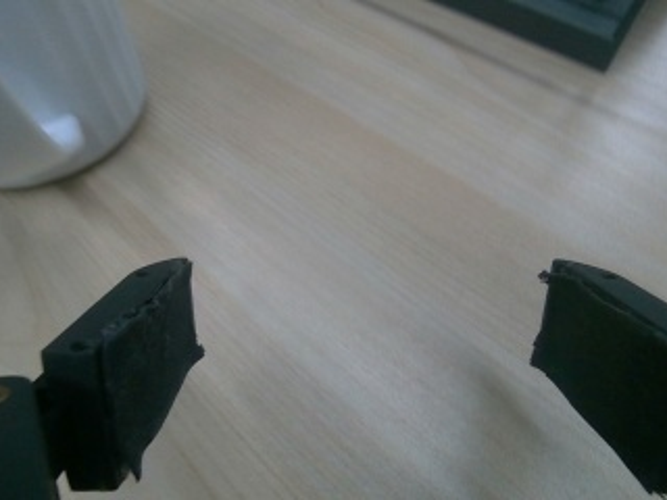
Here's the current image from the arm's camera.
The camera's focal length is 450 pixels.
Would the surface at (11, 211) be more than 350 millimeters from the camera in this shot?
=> no
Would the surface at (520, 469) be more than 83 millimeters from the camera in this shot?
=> yes
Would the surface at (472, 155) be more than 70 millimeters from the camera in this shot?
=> yes
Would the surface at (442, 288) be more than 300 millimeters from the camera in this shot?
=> no
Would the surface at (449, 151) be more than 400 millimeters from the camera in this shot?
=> no
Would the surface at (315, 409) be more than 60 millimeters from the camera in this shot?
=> yes
